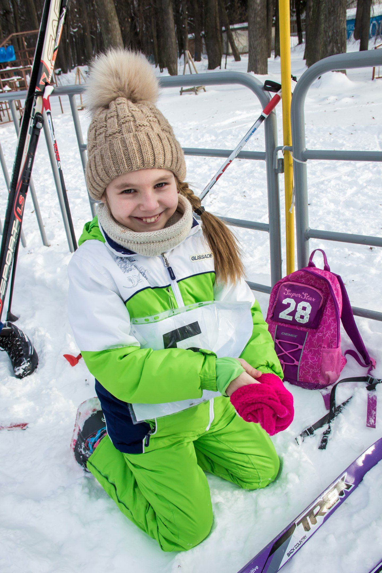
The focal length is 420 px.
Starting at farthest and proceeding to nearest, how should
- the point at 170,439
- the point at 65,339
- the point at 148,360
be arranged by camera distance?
the point at 65,339
the point at 170,439
the point at 148,360

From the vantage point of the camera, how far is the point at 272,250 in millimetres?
2547

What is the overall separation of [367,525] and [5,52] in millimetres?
12753

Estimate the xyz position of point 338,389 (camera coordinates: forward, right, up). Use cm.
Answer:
(209, 74, -52)

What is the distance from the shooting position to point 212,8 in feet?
56.2

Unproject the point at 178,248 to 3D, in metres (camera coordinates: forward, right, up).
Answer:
(1.59, -0.05, 0.15)

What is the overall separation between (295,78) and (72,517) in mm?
2186

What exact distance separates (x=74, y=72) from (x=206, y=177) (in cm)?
2818

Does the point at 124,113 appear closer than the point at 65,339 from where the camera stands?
Yes

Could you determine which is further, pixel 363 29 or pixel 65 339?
pixel 363 29

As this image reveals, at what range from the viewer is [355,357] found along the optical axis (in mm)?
2195

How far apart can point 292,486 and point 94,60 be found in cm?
183

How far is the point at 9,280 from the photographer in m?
2.72

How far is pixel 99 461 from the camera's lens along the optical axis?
1741 mm

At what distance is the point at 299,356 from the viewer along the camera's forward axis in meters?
2.13

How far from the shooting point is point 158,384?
1338 millimetres

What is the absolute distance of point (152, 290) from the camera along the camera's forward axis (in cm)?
152

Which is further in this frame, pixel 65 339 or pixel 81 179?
pixel 81 179

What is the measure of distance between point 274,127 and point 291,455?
5.52ft

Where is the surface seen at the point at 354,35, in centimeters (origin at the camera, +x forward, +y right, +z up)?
(2189, 860, 1320)

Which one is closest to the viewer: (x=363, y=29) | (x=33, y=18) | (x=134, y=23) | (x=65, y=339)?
(x=65, y=339)

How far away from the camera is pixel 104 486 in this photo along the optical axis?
5.57ft

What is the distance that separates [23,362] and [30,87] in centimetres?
167
